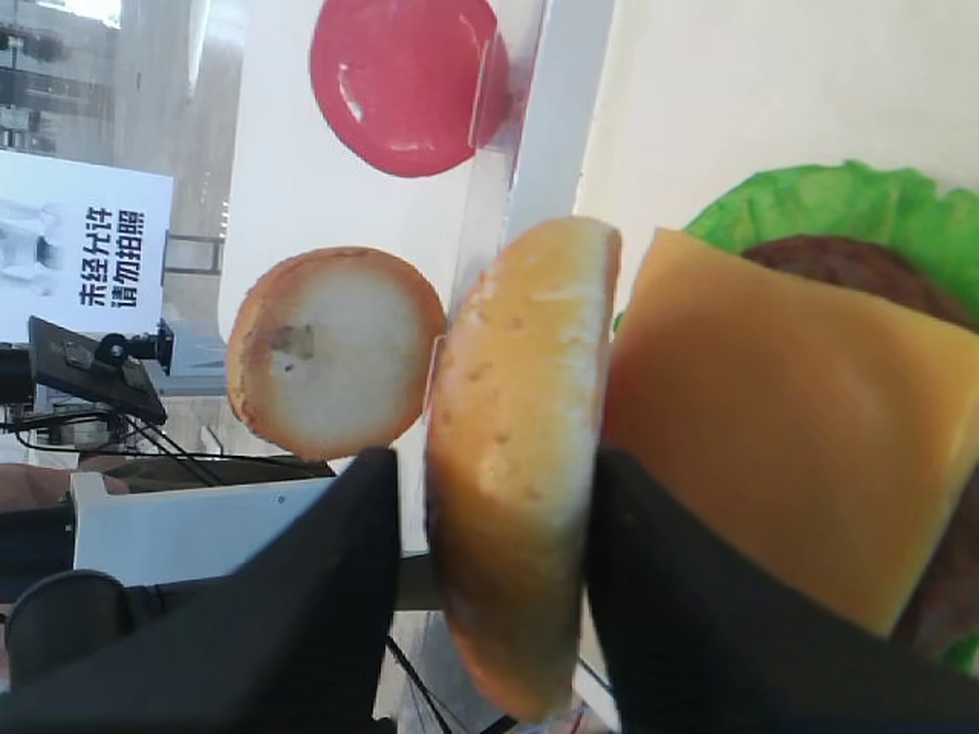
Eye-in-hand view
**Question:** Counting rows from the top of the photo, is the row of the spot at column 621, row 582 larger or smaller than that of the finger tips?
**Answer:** Larger

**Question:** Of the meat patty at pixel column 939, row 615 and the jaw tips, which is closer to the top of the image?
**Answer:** The jaw tips

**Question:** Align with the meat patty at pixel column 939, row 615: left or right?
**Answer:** Right

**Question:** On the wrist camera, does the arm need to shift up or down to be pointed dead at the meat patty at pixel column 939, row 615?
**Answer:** Down

